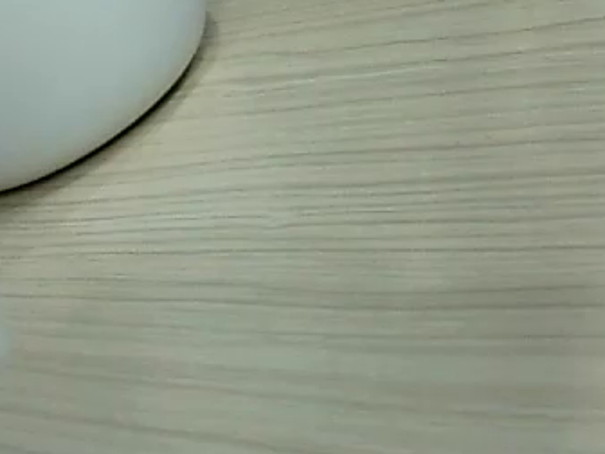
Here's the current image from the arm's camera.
As far as I can tell, point x=377, y=2 is 22 centimetres from the camera.
The distance between the lens and point x=461, y=377 is 12 centimetres.
Of the pair point x=524, y=101 and point x=141, y=449, the one farther out is point x=524, y=101.
The camera sees point x=447, y=390 at a depth of 12 centimetres.
In camera coordinates, point x=38, y=433 has a depth of 14 centimetres.
